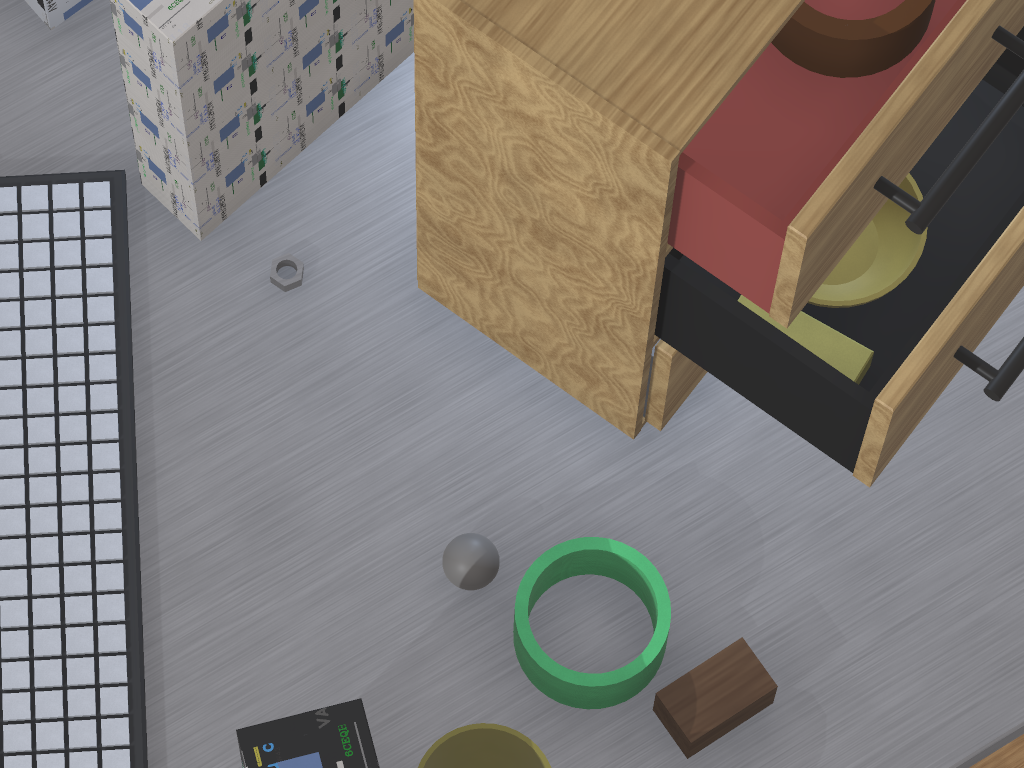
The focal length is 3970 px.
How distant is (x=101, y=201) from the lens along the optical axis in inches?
95.84

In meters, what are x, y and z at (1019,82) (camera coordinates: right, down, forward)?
(0.270, -0.160, 2.109)

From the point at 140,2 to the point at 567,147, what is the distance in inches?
10.55

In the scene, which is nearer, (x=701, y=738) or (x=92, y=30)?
(x=701, y=738)

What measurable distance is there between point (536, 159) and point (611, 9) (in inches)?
4.74

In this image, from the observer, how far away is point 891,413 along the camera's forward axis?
6.986ft

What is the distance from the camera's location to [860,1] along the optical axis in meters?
2.197

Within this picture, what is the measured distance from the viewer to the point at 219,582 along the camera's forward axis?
2.367 m

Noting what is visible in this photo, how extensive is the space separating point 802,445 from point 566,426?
0.471 feet

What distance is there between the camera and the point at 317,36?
234.3 centimetres

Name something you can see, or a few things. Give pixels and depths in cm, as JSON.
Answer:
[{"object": "ball", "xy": [470, 561], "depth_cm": 233.9}, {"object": "block", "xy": [714, 697], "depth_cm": 231.0}]

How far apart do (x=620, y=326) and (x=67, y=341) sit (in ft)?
1.182

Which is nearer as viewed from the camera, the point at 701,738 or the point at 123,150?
the point at 701,738

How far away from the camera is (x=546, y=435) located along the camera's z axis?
2.404 meters

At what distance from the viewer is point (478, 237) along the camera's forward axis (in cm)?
229.3

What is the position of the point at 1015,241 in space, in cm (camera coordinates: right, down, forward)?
(27.4, -7.8, 216.1)

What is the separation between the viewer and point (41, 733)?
2315 mm
